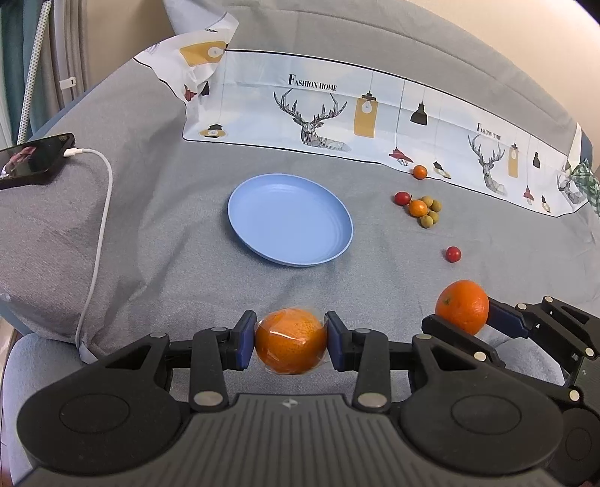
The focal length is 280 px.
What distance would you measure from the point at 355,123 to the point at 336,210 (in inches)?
14.21

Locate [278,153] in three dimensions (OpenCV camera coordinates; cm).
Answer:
(-3.1, -20.8, 57.0)

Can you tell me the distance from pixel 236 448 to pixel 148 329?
0.917 feet

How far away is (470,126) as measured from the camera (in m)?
0.686

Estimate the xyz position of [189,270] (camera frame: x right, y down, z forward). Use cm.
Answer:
(-13.3, 2.6, 34.3)

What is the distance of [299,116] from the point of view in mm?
666

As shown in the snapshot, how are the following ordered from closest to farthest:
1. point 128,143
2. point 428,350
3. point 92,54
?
point 428,350 < point 128,143 < point 92,54

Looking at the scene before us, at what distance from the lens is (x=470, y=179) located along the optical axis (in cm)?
71.2

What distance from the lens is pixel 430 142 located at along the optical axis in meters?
0.710

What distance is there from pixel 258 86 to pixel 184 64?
0.203 m

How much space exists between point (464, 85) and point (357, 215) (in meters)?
0.606

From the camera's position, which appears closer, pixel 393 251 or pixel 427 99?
pixel 393 251

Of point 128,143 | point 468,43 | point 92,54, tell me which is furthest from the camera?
point 92,54

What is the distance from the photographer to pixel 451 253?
46.2 centimetres

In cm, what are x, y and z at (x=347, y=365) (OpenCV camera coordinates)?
(2.0, 4.3, 9.6)

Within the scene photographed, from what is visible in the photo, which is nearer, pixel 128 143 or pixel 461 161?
pixel 128 143

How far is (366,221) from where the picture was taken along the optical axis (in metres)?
0.487

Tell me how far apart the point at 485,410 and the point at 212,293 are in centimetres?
31.9

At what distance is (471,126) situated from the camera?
685 mm

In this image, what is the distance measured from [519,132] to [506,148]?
101 mm

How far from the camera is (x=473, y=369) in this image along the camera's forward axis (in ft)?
0.227

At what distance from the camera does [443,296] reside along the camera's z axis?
156 millimetres
